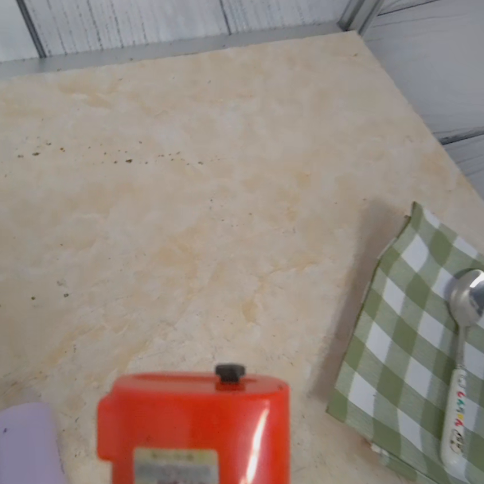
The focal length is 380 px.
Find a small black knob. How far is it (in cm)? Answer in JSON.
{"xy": [229, 371], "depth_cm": 7.3}
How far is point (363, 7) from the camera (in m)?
0.487
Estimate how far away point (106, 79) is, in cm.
37.1
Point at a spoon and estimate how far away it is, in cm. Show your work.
Pixel: (469, 287)
Edges: (442, 462), (472, 270)
Span in pixels = sqrt((472 - 442)^2 + (462 - 270)^2) = 194 px
Actual span ≈ 16.7 cm
Distance from the camera = focal length * actual span / span in pixels = 380 * 16.7 / 194 = 32.7 cm
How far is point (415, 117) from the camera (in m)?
0.468
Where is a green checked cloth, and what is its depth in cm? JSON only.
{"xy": [393, 378], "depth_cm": 31.2}
